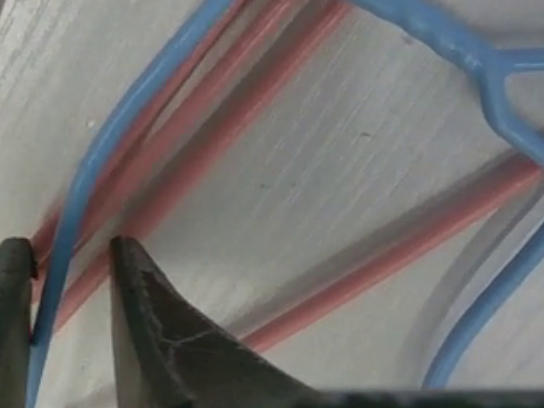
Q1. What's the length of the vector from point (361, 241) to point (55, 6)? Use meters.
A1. 0.07 meters

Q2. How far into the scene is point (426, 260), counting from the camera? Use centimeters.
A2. 15 centimeters

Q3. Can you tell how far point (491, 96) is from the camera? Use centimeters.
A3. 14 centimeters

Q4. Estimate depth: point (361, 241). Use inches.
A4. 6 inches

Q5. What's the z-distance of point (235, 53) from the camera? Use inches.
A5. 5 inches

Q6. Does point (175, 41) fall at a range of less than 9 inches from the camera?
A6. Yes

